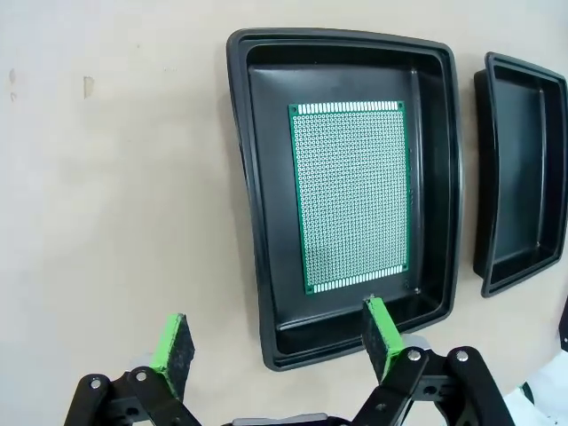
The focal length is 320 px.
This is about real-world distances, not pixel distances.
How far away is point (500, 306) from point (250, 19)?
1.102 feet

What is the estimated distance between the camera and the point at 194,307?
0.189 meters

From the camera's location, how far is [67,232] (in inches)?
6.31

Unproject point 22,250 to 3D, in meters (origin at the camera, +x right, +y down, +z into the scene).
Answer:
(-0.163, 0.021, 0.154)

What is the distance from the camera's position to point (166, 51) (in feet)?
0.509

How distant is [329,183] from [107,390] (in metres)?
0.159

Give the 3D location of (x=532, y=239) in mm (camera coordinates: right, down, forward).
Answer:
(256, 23, 258)

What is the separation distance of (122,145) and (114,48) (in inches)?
2.26

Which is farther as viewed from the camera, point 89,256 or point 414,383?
point 89,256

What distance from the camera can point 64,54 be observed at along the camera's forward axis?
5.45 inches

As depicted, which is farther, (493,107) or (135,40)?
(493,107)

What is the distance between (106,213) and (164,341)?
90mm

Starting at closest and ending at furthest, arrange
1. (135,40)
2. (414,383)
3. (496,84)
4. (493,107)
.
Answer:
(414,383) → (135,40) → (493,107) → (496,84)

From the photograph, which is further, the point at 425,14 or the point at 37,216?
the point at 425,14

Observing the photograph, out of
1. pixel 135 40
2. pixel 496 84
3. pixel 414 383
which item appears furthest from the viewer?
pixel 496 84

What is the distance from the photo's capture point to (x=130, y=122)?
159mm

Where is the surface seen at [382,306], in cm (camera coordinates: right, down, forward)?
(4.2, 3.8, 12.7)

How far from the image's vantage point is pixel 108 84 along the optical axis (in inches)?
5.93

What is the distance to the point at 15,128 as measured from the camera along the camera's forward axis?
0.139 meters

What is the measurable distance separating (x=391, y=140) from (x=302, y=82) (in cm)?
7.0

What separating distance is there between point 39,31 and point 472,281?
37.8 cm

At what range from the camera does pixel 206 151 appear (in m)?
0.173

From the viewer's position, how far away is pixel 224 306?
0.635 ft
